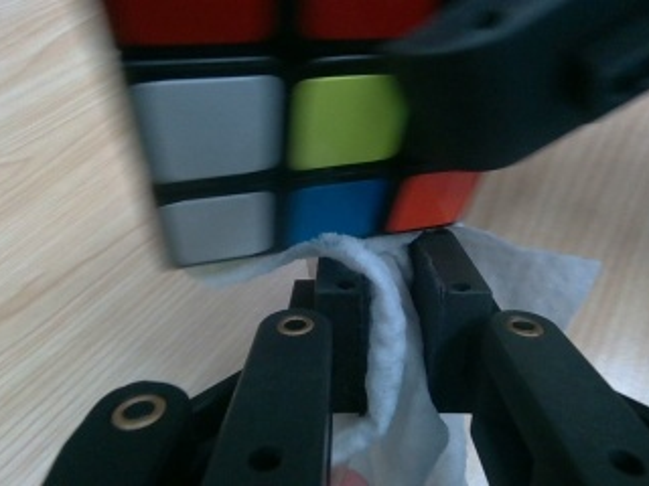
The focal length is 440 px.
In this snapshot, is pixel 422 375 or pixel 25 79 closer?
pixel 422 375

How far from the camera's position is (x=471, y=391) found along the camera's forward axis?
89 mm

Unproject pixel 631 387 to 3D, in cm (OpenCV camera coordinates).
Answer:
(10.2, 4.8, 14.1)

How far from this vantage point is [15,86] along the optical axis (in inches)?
8.58

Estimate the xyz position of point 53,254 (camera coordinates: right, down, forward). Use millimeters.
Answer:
(-100, 4, 166)

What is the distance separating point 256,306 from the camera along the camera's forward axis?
155 mm

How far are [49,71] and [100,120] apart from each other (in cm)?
4.9

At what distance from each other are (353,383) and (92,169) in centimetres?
15.5

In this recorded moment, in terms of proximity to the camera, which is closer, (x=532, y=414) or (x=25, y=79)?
(x=532, y=414)

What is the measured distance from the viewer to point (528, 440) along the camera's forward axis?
0.06m

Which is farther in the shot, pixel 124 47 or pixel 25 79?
pixel 25 79

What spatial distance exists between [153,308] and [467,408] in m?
0.11

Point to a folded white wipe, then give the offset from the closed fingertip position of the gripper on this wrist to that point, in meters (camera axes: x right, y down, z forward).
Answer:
(386, 335), offset (-0.001, 0.012, -0.018)

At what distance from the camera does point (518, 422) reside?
0.07m

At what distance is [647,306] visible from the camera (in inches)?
6.21

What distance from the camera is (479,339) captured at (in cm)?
8.6

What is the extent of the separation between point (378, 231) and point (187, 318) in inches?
4.06

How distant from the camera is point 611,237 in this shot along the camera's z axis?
17.5 cm
